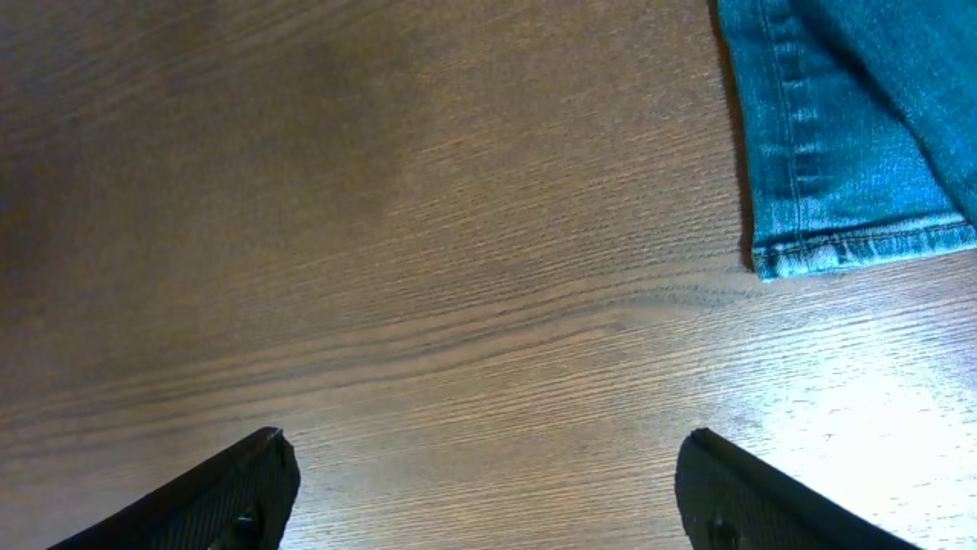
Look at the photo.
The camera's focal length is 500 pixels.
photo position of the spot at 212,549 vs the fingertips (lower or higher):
lower
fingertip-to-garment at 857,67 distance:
21 centimeters
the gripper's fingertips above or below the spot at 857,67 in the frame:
below
